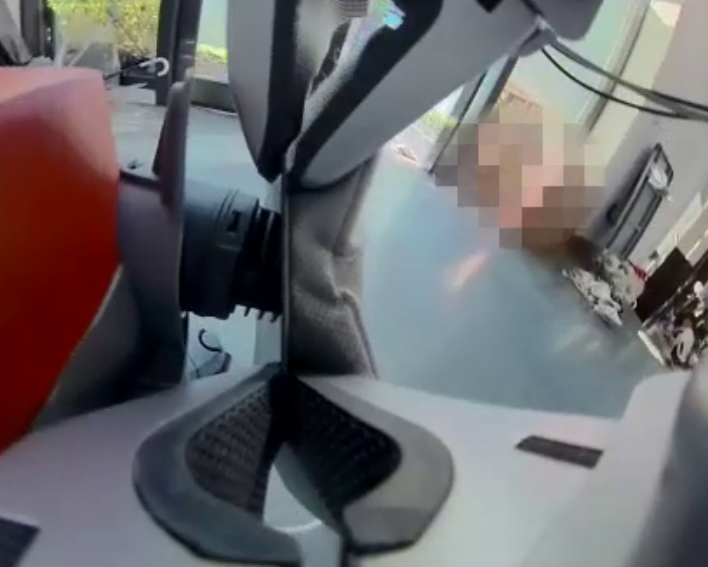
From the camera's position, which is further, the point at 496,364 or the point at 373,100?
the point at 496,364

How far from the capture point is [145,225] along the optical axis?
0.07 metres

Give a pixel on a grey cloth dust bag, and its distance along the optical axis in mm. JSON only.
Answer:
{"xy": [326, 296], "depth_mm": 114}

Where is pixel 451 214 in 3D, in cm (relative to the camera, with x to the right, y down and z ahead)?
(45.8, -30.5, 120.7)

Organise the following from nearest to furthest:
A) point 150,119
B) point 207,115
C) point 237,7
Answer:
point 237,7
point 150,119
point 207,115

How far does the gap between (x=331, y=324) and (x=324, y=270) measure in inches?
0.93

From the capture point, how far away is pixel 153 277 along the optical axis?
80 millimetres

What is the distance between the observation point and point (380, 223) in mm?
900

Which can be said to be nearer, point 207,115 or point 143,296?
point 143,296

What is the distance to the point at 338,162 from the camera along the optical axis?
10.5cm

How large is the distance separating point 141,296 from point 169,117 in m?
0.07

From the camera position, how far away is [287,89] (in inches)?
3.45

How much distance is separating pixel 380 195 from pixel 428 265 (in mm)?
362

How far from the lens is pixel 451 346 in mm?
697

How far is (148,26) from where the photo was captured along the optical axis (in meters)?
0.69

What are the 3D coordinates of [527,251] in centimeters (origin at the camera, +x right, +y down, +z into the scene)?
(94.0, -14.6, 136.4)

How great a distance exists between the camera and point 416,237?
945 millimetres

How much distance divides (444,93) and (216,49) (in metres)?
1.31
